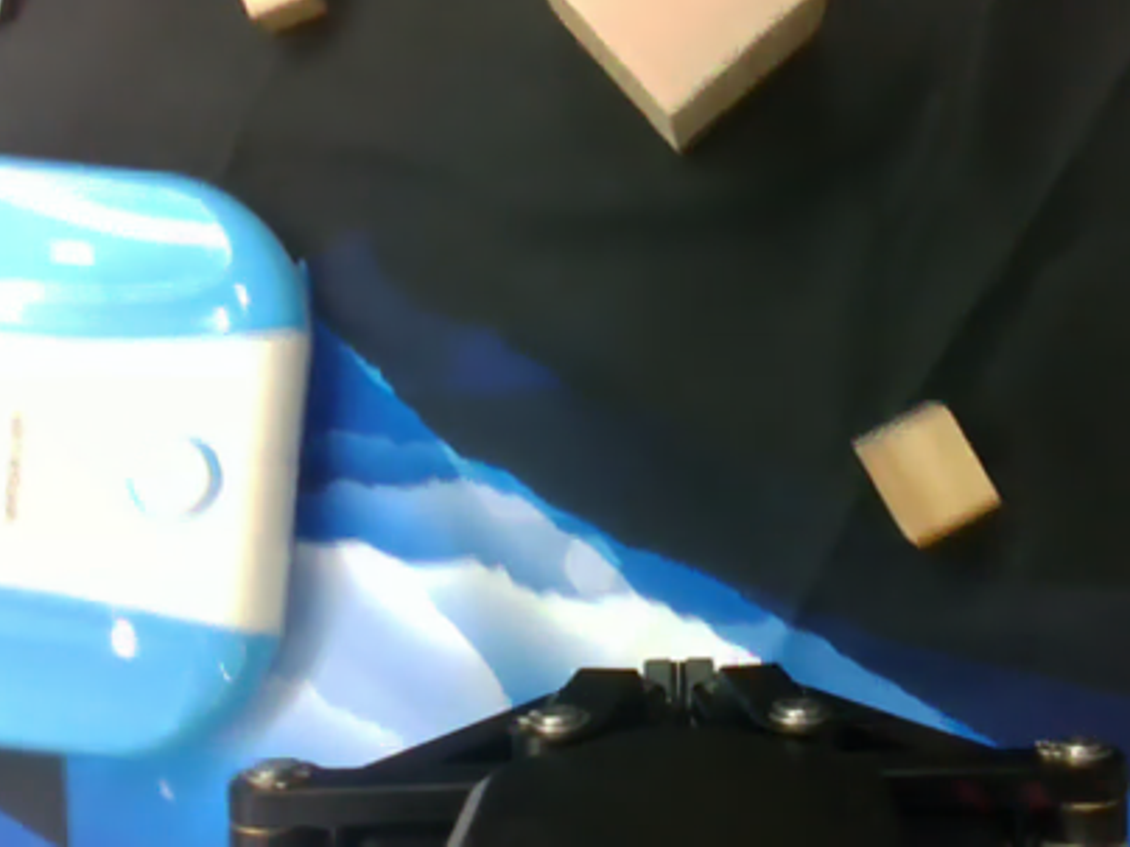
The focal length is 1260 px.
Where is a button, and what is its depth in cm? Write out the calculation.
Position in the image: (174, 484)
Endpoints: (130, 478), (219, 478)
Size in pixels = 219 − 130 = 89 px
Real size ≈ 2.6 cm
Depth = focal length × real size ÷ size in pixels = 1260 × 2.6 ÷ 89 = 36.8 cm
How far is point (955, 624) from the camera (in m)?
0.388
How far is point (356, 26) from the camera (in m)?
0.398
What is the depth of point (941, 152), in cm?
39.4
